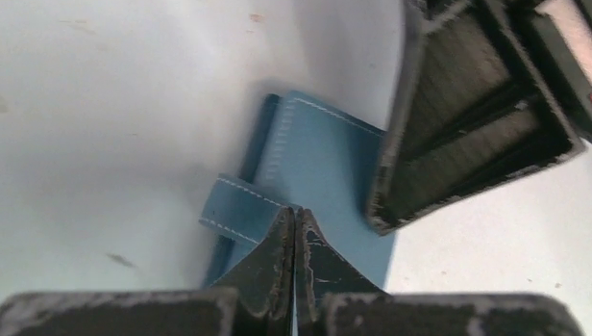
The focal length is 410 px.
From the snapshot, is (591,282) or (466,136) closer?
(466,136)

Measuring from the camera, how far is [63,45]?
153mm

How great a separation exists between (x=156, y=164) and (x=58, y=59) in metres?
0.051

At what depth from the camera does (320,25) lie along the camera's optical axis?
0.648 feet

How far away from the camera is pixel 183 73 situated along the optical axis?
0.169 metres

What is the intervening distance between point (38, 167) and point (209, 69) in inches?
2.91

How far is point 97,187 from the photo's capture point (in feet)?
0.502

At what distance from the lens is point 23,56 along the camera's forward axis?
0.483 ft

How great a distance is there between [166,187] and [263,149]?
0.041 m

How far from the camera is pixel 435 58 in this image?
0.456ft

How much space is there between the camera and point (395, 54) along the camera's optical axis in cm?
21.4

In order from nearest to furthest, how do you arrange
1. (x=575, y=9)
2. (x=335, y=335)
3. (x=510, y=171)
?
(x=335, y=335) → (x=575, y=9) → (x=510, y=171)

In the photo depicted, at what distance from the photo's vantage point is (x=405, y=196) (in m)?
0.163

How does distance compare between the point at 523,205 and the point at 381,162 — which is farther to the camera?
the point at 523,205

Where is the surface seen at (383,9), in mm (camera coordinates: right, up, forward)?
(46, 82, 214)

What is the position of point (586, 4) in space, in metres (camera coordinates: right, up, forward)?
(0.075, 0.042, 0.105)

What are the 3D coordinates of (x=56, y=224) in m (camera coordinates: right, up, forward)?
(-0.085, -0.020, 0.147)

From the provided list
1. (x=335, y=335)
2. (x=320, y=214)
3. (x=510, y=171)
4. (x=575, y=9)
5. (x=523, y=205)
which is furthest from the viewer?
(x=523, y=205)

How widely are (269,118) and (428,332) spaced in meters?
0.152

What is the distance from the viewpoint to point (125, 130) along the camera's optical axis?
0.520 feet

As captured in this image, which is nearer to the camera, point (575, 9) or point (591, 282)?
point (575, 9)

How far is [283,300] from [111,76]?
123 millimetres
